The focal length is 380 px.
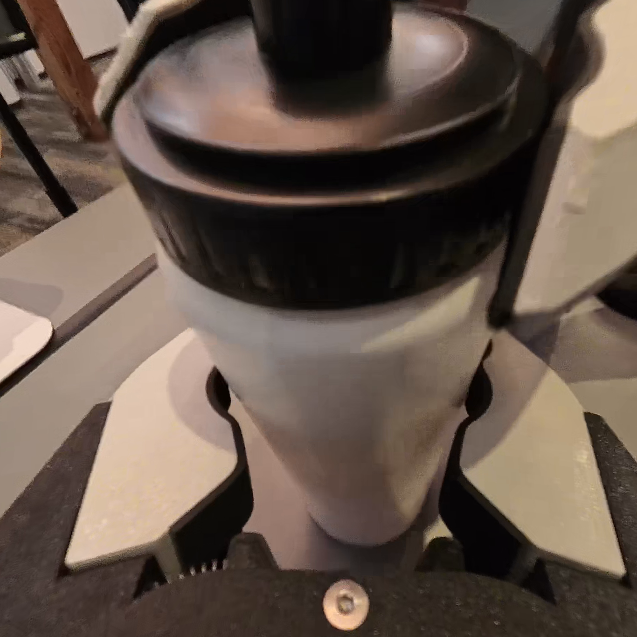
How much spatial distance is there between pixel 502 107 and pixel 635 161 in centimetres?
1.6

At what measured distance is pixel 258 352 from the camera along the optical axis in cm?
5.9

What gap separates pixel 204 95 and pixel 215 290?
0.03m

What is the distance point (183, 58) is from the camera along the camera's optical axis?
60 millimetres

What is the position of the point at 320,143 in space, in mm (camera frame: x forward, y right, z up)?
(42, 1, 19)

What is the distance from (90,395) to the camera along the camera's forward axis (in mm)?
290

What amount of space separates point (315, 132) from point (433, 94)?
0.01 m

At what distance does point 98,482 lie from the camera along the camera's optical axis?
70 mm

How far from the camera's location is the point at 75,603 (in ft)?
0.17

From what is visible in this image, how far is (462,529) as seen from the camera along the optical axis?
67 millimetres

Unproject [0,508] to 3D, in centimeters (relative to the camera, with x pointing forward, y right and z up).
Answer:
(23.6, -18.8, -11.4)

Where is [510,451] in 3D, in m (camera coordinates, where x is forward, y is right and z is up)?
(0.072, 0.040, -0.027)

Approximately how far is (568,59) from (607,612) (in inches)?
3.14

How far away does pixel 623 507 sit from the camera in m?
0.06

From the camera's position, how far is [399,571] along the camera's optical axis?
18.3 centimetres

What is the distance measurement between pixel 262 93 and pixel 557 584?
0.261ft

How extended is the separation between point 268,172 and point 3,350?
38.1 cm

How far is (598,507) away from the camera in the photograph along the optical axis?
6.0 cm
